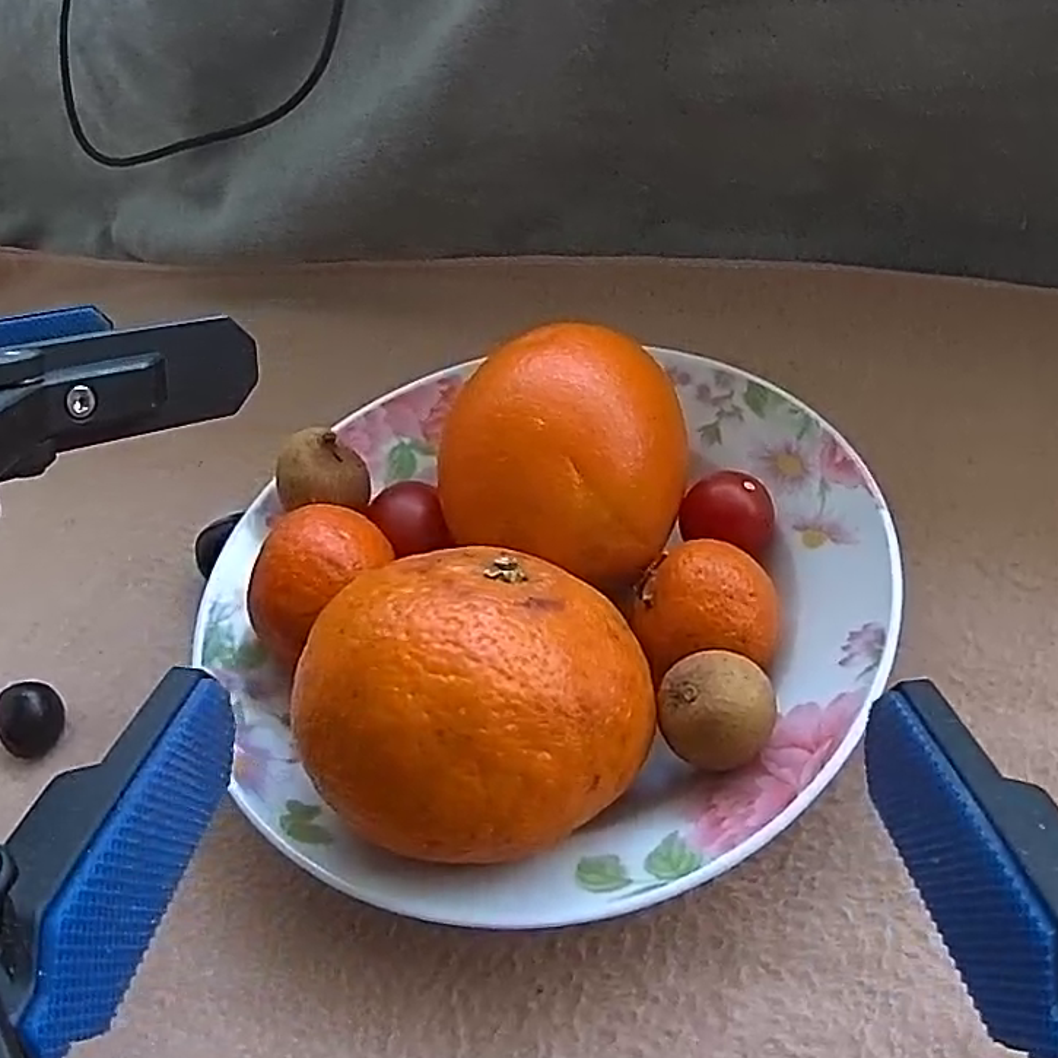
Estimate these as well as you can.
I'd like to know the width of the kiwi seen at (720, 709). Report lengths in cm. Leave out the unit. 2.4
Please report the distance between the lens and the white floral plate. Report lengths in cm. Leave out the unit. 16.8
